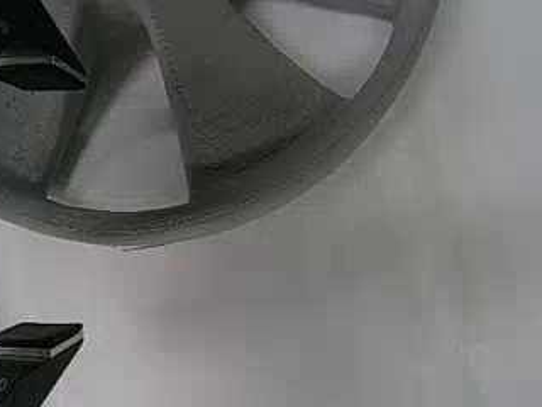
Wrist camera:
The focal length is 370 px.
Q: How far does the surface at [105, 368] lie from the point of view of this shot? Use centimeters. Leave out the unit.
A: 20.3
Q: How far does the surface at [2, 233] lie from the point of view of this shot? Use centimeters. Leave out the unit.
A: 21.0
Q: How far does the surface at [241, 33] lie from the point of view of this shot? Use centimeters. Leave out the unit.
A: 18.8
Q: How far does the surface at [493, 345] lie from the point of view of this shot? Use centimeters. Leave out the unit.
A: 20.0
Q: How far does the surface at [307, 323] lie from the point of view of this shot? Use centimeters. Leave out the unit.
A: 20.1
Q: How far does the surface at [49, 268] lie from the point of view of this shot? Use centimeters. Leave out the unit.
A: 20.7
